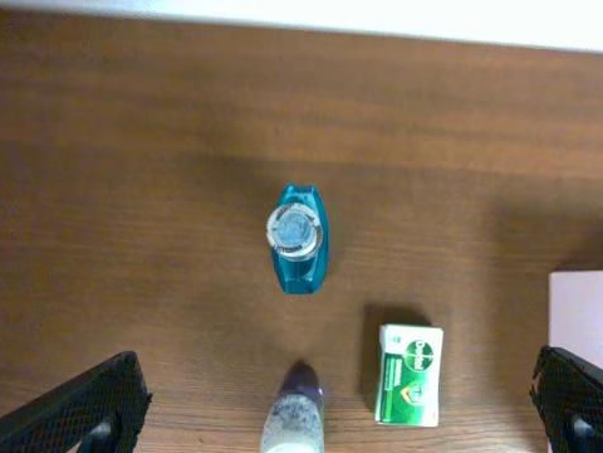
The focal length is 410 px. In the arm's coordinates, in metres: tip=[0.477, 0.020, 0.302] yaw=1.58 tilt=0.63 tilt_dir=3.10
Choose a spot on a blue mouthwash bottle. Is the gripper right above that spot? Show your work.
Blue mouthwash bottle: pixel (298, 237)
Going straight down, the gripper lands at: (331, 315)
Offset right in the picture: about -0.021 m
Offset up in the picture: about 0.050 m
Picture right, in the arm's axes = (cos(yaw), sin(yaw)) = (cos(1.58), sin(1.58)) = (-0.009, 1.000)
Picture up, in the arm's axes = (-sin(yaw), cos(yaw)) = (-1.000, -0.009)
Move = offset right * picture right + offset up * picture up = -0.021 * (-0.009, 1.000) + 0.050 * (-1.000, -0.009) = (-0.050, -0.021) m
New position = tip + move = (0.477, 0.020) + (-0.050, -0.021) = (0.427, -0.001) m
Distance to move = sqrt((-0.050)^2 + (-0.021)^2) = 0.054 m
Lined up (within 0.02 m)? 0.054 >= 0.02, so no
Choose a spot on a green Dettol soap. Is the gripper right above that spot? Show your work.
Green Dettol soap: pixel (407, 404)
Going straight down, the gripper lands at: (331, 315)
Offset right in the picture: about 0.070 m
Offset up in the picture: about -0.077 m
Picture right, in the arm's axes = (cos(yaw), sin(yaw)) = (cos(1.58), sin(1.58)) = (-0.009, 1.000)
Picture up, in the arm's axes = (-sin(yaw), cos(yaw)) = (-1.000, -0.009)
Move = offset right * picture right + offset up * picture up = 0.070 * (-0.009, 1.000) + (-0.077) * (-1.000, -0.009) = (0.076, 0.071) m
New position = tip + move = (0.477, 0.020) + (0.076, 0.071) = (0.553, 0.091) m
Distance to move = sqrt(0.076^2 + 0.071^2) = 0.104 m
Lined up (within 0.02 m)? 0.104 >= 0.02, so no
